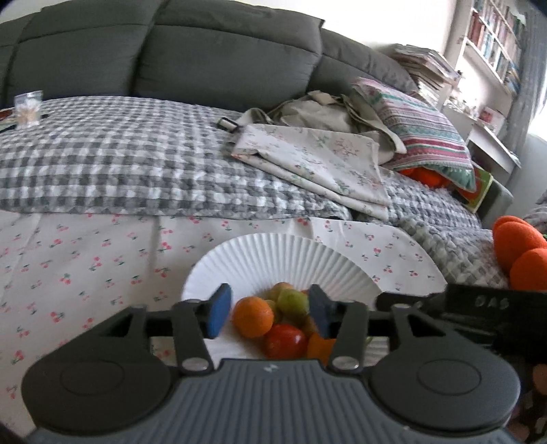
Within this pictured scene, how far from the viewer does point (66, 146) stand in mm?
287

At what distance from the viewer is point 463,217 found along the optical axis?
58.6cm

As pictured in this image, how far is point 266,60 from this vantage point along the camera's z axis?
2.245 feet

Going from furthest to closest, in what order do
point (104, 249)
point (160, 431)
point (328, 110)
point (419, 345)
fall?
point (328, 110), point (104, 249), point (419, 345), point (160, 431)

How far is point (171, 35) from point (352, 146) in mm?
672

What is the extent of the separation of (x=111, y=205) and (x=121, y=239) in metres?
0.057

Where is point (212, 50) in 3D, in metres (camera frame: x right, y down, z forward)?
(-0.179, -0.560, 0.637)

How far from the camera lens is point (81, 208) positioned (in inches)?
10.85

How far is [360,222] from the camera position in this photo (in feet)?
1.335

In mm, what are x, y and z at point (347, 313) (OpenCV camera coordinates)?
(30, 32, 92)

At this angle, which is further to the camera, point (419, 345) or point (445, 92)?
point (445, 92)

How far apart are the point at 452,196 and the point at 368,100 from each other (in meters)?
0.410

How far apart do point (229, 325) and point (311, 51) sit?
88.3 cm

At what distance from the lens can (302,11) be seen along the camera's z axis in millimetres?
797

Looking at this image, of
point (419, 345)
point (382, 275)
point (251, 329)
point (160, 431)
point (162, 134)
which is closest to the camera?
point (160, 431)

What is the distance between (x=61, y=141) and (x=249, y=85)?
577mm

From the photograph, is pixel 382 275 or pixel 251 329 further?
pixel 382 275

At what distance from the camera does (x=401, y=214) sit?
1.556ft

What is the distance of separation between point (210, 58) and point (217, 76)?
69mm

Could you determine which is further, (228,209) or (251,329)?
(228,209)

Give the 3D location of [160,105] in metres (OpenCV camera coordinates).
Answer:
(-0.302, -0.341, 0.597)

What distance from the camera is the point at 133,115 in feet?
1.569

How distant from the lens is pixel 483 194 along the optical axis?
0.600 meters
